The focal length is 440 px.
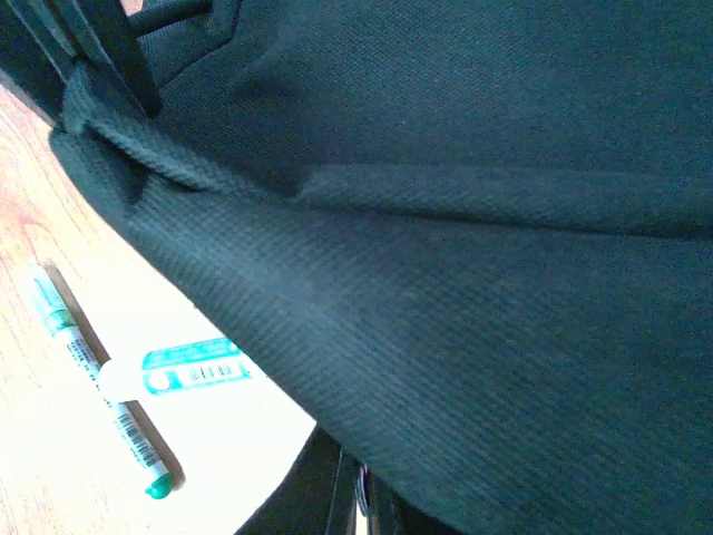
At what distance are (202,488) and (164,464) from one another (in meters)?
0.021

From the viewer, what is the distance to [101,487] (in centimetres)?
20.3

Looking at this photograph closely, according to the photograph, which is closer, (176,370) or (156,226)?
(156,226)

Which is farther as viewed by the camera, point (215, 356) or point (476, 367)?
point (215, 356)

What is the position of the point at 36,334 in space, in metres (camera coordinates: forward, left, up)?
(0.223, 0.166, -0.035)

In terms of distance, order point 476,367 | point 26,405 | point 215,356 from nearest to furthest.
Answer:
point 476,367, point 215,356, point 26,405

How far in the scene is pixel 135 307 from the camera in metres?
0.214

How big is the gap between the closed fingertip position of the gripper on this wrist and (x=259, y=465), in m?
0.117

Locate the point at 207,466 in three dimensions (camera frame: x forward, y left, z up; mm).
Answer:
(194, 67, -89)

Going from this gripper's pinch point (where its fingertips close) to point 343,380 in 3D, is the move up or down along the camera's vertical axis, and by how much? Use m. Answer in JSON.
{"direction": "up", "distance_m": 0.020}

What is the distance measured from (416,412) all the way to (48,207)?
10.22 inches

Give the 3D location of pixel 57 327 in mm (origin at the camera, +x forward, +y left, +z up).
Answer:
(210, 146, -29)

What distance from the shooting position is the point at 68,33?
6.1 cm

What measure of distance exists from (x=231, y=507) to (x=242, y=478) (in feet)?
0.043

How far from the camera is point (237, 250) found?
0.178 feet

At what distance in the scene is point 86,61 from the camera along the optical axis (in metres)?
0.064

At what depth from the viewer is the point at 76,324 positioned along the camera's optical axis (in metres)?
0.215

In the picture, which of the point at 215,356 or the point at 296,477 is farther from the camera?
the point at 215,356

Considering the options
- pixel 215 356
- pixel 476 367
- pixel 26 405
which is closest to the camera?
pixel 476 367

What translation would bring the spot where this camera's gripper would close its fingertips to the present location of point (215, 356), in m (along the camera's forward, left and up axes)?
(0.087, 0.060, -0.003)

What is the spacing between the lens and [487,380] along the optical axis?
50mm

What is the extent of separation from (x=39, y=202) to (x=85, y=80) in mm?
223

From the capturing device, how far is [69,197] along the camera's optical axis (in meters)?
0.233

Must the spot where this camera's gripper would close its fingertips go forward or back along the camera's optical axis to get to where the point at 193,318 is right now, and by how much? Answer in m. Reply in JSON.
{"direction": "forward", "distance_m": 0.112}

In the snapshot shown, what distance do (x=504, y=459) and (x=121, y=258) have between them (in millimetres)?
222

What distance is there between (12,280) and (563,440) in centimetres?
27.8

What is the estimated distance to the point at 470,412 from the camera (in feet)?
0.158
